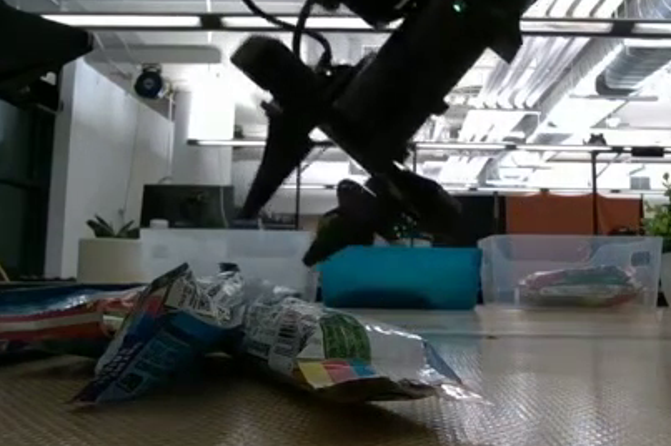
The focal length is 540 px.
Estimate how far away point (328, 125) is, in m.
0.358
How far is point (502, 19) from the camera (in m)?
0.354
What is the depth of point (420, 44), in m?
0.346
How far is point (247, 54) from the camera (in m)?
0.312
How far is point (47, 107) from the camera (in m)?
0.424
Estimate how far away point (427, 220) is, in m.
0.384
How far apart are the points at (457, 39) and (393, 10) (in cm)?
5.3
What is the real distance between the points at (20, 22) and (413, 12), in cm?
24.3
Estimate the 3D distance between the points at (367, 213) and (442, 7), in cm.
14.3
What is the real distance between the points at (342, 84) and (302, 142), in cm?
7.0
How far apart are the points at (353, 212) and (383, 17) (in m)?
0.137
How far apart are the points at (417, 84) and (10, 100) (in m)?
0.302
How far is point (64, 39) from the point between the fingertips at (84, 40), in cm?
1.1
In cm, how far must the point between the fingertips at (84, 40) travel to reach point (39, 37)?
2.4
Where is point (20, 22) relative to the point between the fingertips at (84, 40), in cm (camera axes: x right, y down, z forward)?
-3.2, -0.7, -1.3
